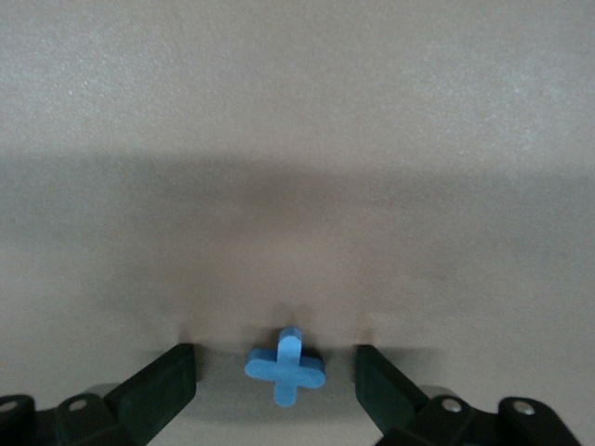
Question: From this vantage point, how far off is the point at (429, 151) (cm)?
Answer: Approximately 12.2 cm.

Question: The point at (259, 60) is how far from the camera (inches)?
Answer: It's 4.6 in away.

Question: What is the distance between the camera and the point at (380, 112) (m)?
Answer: It's roughly 0.120 m from the lens.

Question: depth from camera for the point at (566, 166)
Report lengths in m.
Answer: The camera is 0.123 m from the point at (566, 166).

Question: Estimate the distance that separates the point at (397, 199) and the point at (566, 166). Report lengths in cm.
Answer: My estimate is 5.9 cm.

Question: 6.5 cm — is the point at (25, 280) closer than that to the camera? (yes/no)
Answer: No.

